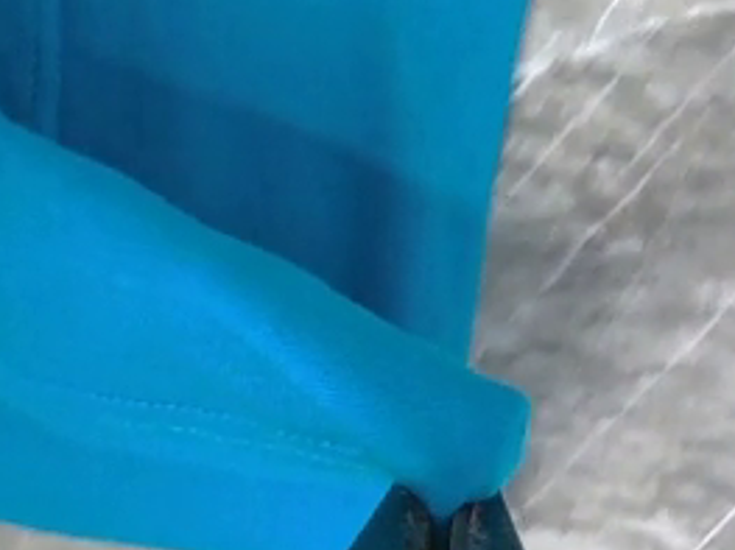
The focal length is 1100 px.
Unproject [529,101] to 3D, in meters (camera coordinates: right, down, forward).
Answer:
(0.034, -0.036, 0.231)

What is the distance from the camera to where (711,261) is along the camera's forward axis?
0.24 meters

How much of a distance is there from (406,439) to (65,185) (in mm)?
55

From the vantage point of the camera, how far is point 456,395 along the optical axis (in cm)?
15.1

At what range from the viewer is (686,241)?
0.23 meters

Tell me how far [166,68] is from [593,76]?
0.09 m

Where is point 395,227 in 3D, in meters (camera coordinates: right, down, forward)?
(0.006, -0.010, 0.237)

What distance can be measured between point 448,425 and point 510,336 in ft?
0.33

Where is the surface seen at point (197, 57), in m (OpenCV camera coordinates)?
(-0.034, -0.044, 0.232)

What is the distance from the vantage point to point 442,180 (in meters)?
0.23

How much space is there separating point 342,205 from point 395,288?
2.1cm

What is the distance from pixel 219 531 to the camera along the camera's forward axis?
0.874ft

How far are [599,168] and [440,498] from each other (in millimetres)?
110

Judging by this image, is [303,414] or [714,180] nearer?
[303,414]

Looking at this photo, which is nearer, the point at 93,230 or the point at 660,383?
the point at 93,230

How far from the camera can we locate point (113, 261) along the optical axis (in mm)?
145

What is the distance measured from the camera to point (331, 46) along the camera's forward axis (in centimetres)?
22.9

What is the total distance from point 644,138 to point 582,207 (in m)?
0.02

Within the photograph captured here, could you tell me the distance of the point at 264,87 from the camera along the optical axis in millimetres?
233

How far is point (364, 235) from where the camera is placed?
0.24 metres
